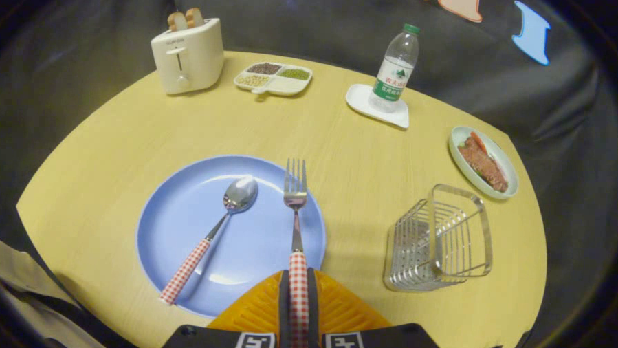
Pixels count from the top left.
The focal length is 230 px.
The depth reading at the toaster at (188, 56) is 0.34 m.
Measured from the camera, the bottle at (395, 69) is 0.37 m away.
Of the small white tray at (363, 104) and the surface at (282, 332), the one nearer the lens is the surface at (282, 332).
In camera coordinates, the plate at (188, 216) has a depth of 0.24 m.
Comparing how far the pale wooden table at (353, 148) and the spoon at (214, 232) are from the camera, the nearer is the spoon.
